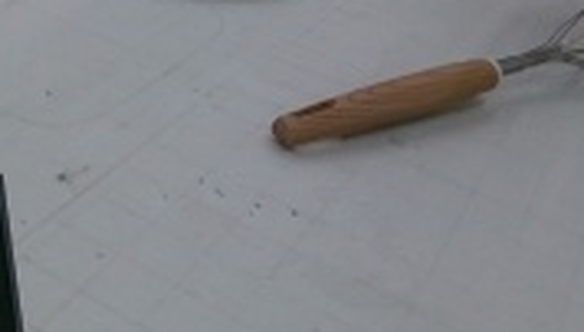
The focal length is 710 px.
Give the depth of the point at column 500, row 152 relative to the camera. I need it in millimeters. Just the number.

344

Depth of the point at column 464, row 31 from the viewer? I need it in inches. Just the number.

17.8

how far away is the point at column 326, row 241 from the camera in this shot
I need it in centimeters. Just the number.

27.0

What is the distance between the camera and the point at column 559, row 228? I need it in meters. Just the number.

0.302

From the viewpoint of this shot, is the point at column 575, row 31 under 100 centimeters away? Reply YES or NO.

YES

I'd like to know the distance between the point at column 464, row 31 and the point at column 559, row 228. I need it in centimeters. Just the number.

18.8

